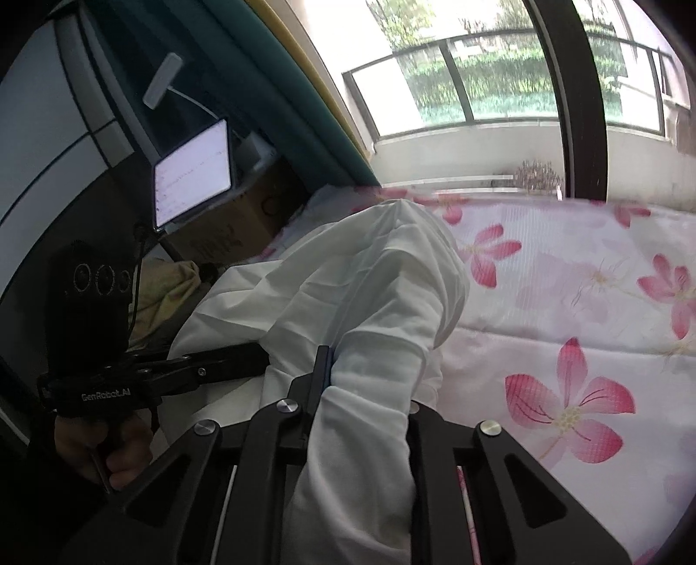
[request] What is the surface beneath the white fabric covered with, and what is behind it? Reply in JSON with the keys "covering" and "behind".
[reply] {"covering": "white cloth with pink flowers", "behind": "window"}
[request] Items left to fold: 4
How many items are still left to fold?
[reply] 4 items
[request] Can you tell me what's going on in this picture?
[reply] Black grippers are holding up a piece of white fabric over a floral-patterned cloth, with a window and a lit screen in the background.
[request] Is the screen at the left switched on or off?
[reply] Switched on
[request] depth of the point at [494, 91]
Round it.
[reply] Approx. 1.16 m
